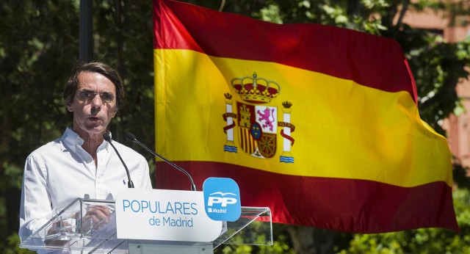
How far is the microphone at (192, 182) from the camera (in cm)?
835.2
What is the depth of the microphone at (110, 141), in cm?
818.0
